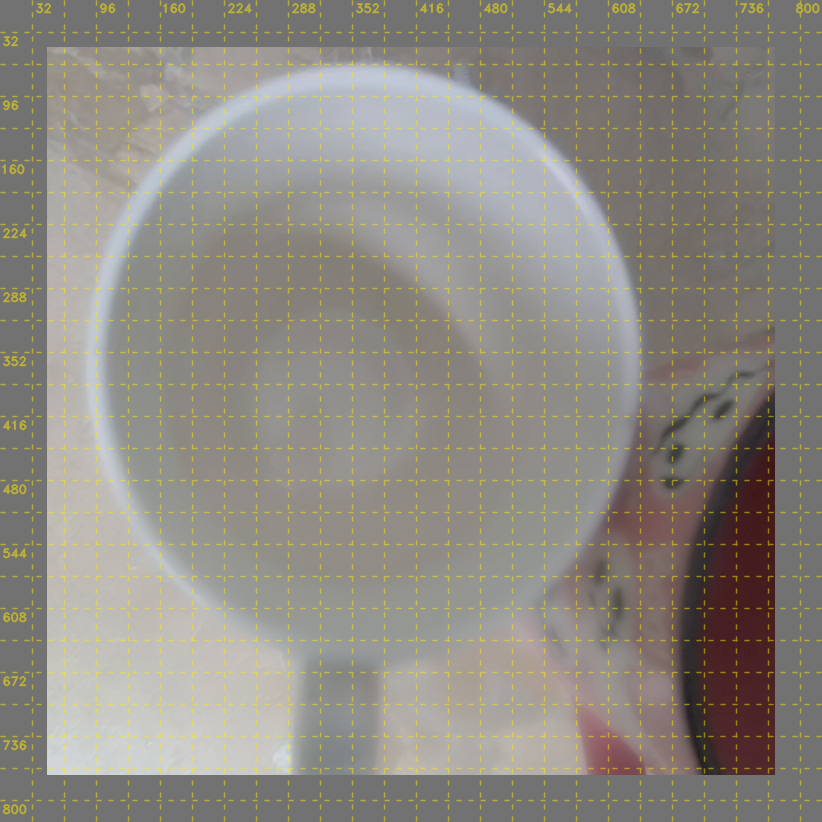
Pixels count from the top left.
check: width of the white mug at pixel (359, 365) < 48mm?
no
